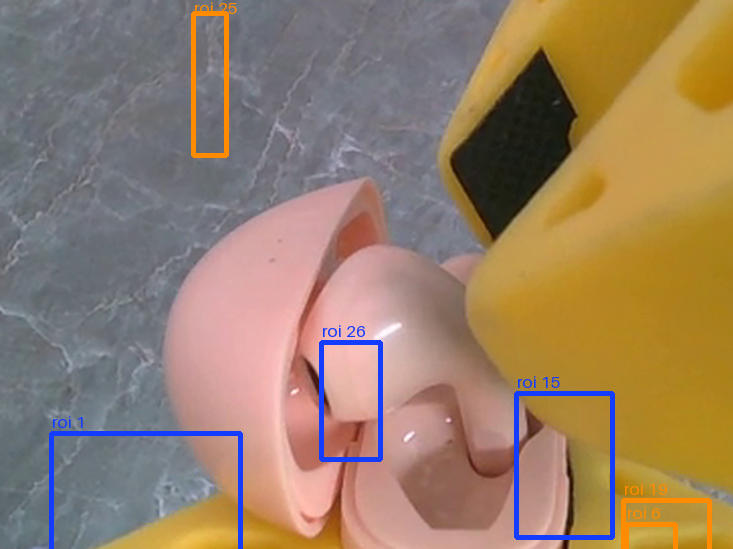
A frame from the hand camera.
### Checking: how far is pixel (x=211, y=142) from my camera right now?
I'd estimate 35 cm.

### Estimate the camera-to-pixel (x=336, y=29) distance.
I'd estimate 41 cm.

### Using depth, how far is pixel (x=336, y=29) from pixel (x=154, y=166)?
Approximately 13 cm.

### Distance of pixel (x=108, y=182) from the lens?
The camera is 33 cm from pixel (x=108, y=182).

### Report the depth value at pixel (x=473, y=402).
About 8 cm from the camera.

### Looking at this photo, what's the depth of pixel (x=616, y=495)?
8 cm from the camera.

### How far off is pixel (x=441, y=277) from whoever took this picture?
Its depth is about 8 cm.

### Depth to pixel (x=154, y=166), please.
33 cm or so.

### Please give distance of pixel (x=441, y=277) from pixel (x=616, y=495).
roughly 3 cm

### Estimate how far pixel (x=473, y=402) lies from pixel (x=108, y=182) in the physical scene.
Around 28 cm, point to point.

